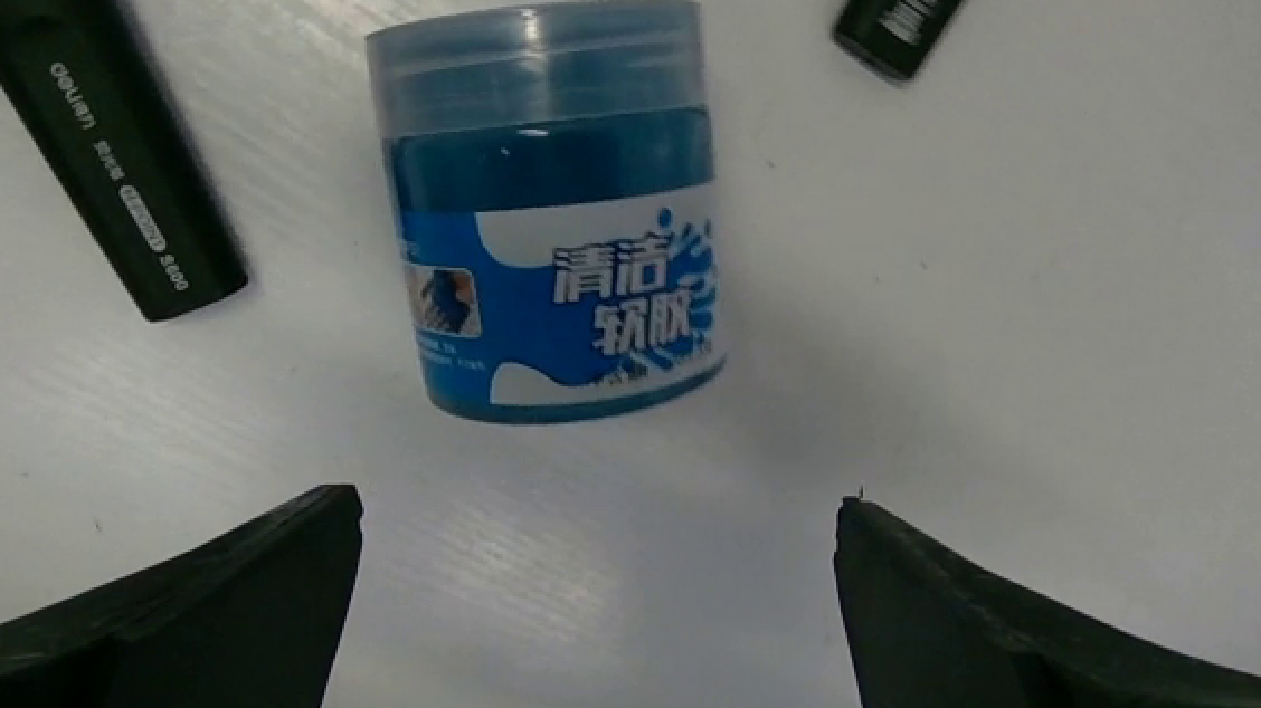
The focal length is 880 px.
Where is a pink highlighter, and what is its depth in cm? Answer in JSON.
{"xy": [36, 5], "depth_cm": 16.3}
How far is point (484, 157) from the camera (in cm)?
14.6
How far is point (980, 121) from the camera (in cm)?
22.3
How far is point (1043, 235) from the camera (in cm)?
23.6
